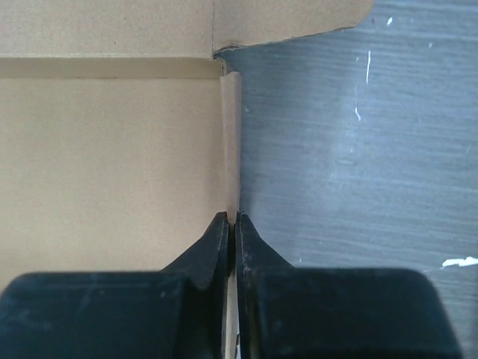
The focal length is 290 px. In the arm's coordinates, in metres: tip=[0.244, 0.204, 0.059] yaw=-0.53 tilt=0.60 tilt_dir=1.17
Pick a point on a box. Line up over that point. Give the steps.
Box: pixel (120, 108)
Where the gripper would land: (238, 189)
Offset right in the image ≈ -0.073 m
Offset up in the image ≈ 0.053 m
Image right, in the arm's axes = (cos(yaw), sin(yaw)) = (cos(-0.53), sin(-0.53)) = (0.863, -0.506)
Image up, in the arm's axes = (-sin(yaw), cos(yaw)) = (0.506, 0.863)
Move = offset right × image right + offset up × image up = -0.073 × (0.863, -0.506) + 0.053 × (0.506, 0.863) = (-0.036, 0.083) m
Target = tip + move = (0.244, 0.204) + (-0.036, 0.083) = (0.208, 0.287) m
Length of the move = √((-0.036)² + 0.083²) = 0.090 m
Lined up to begin with (within 0.02 m)? 0.090 ≥ 0.02, so no
